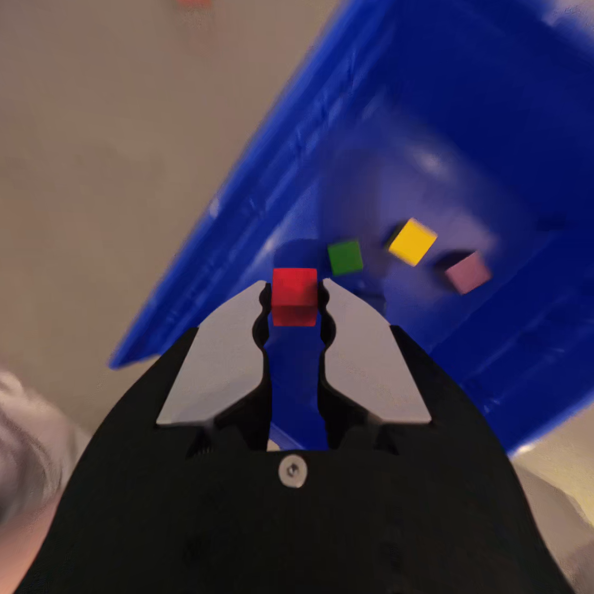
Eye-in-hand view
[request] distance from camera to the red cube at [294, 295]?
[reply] About 13.2 cm from the camera.
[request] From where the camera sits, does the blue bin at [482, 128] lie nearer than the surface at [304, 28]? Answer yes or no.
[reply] Yes
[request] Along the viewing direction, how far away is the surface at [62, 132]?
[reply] It's about 23.5 cm away.
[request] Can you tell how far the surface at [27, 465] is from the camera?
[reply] It's about 34.1 cm away.
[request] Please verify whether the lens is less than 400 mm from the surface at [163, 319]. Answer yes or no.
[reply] Yes
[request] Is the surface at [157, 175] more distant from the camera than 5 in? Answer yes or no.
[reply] Yes
